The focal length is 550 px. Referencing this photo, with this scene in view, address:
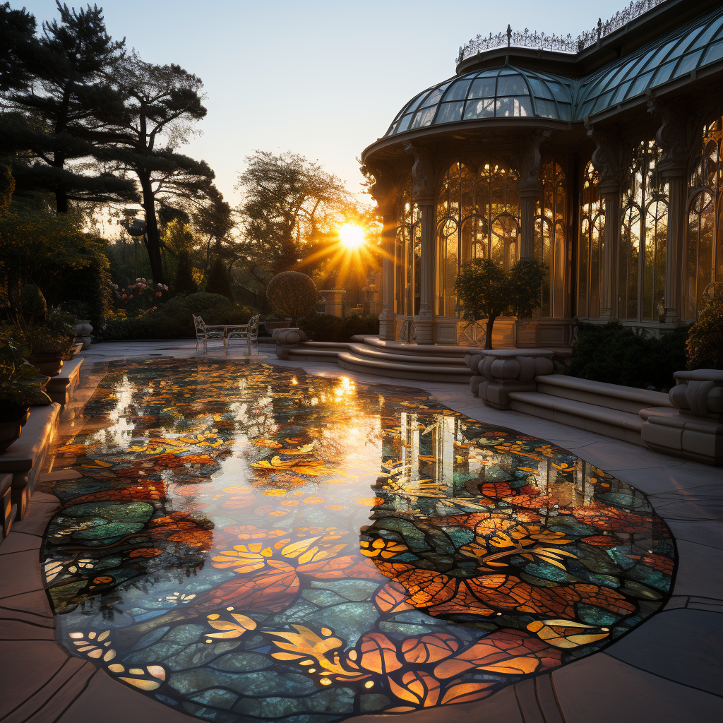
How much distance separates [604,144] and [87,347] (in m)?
16.7

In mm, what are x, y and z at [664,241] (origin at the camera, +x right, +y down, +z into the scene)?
(4892, -1935, 8867)

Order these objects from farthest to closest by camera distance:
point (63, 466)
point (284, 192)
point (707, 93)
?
point (284, 192) → point (707, 93) → point (63, 466)

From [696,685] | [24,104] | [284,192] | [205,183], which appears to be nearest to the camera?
[696,685]

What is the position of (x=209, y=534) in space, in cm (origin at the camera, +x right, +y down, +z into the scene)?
(-94, 107, 338)

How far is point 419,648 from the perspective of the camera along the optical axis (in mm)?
2244

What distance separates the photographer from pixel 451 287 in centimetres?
1213

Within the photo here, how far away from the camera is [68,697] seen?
1.92 meters

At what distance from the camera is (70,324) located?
11.0 m

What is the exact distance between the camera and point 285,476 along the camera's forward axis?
181 inches

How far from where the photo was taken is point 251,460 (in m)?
5.08

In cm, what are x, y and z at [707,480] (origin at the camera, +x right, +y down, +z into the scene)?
(275, 94, 435)

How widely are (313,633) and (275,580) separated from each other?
1.66 feet

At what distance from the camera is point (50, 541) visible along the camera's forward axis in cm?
327

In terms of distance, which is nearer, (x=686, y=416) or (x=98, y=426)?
(x=686, y=416)

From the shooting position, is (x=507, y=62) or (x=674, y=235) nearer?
(x=674, y=235)

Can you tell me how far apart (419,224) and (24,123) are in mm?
20141

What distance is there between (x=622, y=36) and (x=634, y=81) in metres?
2.50

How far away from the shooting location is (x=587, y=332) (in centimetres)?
842

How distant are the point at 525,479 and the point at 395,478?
42.0 inches

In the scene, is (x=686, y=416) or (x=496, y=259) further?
(x=496, y=259)

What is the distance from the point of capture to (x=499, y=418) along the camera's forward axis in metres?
7.04

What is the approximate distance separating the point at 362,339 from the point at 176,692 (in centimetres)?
1284
